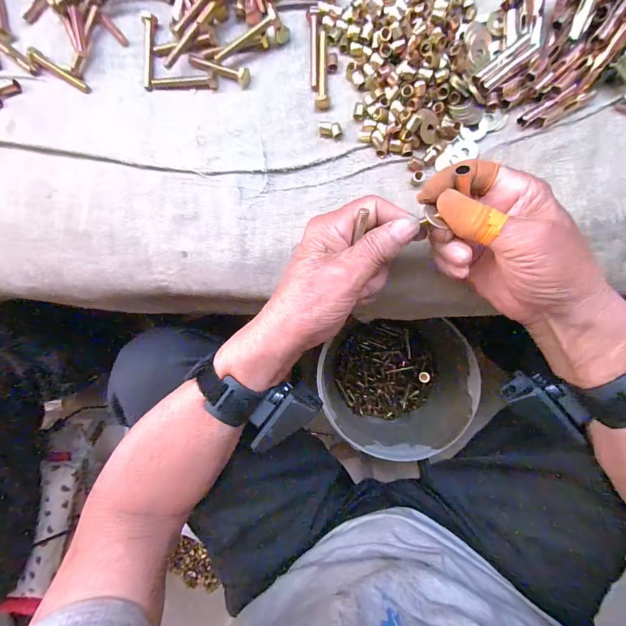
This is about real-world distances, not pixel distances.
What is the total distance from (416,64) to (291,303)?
228 mm

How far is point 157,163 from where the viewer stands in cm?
29.6

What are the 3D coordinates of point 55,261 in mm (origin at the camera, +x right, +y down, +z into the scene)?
(-244, -49, 301)

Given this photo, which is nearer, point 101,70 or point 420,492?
point 101,70

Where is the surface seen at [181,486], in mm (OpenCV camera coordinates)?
(-102, 135, 247)

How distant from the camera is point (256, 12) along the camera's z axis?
0.950 feet

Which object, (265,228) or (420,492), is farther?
(420,492)

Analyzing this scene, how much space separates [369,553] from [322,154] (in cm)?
38.1

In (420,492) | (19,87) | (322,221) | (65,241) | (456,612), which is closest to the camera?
(322,221)

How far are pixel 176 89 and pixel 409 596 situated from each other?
0.50 metres

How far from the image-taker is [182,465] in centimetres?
24.5

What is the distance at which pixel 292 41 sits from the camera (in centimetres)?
29.2

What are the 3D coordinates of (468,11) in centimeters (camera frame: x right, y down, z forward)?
(13.3, -25.8, 27.2)

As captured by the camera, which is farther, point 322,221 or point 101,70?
point 101,70

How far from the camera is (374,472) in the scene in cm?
70.5

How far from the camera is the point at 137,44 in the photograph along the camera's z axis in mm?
309

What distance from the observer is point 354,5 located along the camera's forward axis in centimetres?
27.9

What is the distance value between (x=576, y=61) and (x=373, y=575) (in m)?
0.44

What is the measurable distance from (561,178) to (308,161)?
210 millimetres

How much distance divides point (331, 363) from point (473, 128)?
0.51m

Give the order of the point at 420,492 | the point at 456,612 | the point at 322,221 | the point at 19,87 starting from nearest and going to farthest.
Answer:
the point at 322,221 < the point at 456,612 < the point at 19,87 < the point at 420,492

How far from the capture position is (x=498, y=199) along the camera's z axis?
209mm

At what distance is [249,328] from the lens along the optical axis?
24.1 cm
